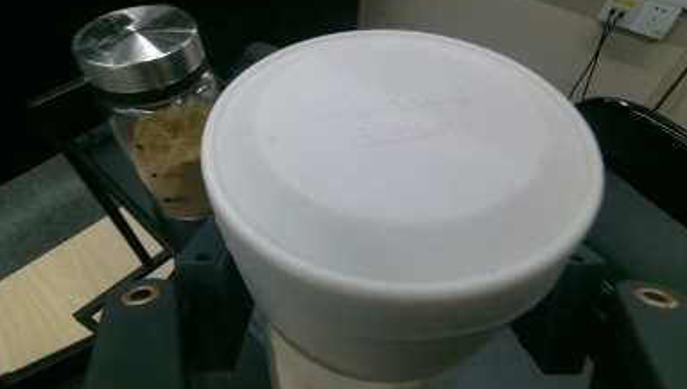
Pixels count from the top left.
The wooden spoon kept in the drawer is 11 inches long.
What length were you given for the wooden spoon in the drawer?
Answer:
The wooden spoon is 11 inches long.
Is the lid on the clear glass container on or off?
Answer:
It is on.
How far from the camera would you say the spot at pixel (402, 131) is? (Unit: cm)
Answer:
6.6 cm
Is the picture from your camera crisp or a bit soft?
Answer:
The picture is a bit soft and grainy, with fine details blurred.
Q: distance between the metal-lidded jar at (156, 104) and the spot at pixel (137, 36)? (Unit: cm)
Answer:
3.1 cm
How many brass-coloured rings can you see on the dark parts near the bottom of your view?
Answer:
Two
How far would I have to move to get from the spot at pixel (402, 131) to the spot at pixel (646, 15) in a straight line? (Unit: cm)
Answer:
178.8 cm
